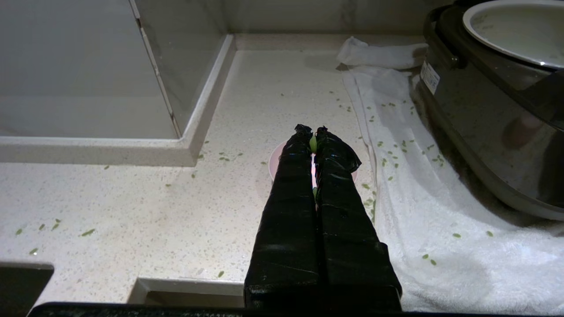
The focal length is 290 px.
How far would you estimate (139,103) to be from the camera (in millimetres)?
385

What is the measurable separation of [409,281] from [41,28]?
1.648ft

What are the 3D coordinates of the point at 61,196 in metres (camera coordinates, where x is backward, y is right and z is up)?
(-0.416, -0.331, -0.050)

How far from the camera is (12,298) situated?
33.2 cm

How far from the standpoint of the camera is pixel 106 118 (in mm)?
405

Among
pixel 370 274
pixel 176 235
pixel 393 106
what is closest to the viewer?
pixel 370 274

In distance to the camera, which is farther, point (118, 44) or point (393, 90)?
point (393, 90)

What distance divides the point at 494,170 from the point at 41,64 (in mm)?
575

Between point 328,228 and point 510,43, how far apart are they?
594 millimetres

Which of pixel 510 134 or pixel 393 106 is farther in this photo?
pixel 393 106

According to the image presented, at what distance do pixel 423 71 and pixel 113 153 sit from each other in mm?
526

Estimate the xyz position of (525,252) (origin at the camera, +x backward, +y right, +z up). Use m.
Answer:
(-0.330, 0.280, -0.105)

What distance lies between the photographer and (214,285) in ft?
1.075

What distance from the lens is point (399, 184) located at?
41.7cm

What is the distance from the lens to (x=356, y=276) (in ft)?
0.232

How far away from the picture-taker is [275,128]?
52.2 cm

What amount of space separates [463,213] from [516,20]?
1.131 feet

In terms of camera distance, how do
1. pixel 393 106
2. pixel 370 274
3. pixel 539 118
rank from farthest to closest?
pixel 393 106 → pixel 539 118 → pixel 370 274

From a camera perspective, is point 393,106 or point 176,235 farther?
point 393,106

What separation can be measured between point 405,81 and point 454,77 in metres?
0.223

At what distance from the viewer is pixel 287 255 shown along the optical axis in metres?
0.076

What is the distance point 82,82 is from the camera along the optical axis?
36.4 cm

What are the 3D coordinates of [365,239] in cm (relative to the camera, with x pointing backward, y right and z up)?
(-8.1, 2.3, -2.2)
